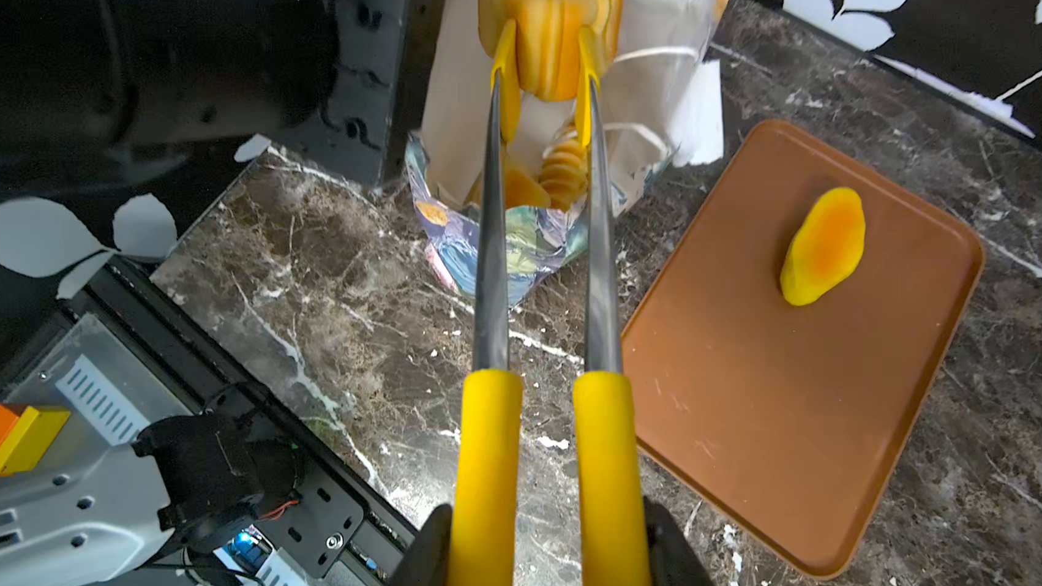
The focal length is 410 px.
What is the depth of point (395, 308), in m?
0.45
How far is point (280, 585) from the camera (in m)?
0.39
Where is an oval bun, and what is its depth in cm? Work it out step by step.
Location: (823, 247)
Endpoints: (793, 305), (858, 196)
Size in pixels = sqrt((858 - 793)^2 + (305 - 196)^2) = 127 px
True size ≈ 12.3 cm
Depth = focal length * true size / size in pixels = 410 * 12.3 / 127 = 39.7 cm
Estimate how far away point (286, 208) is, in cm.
48.5
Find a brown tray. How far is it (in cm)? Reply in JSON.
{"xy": [756, 415], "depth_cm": 40.8}
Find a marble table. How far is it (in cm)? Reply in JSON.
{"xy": [1010, 479], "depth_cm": 38.9}
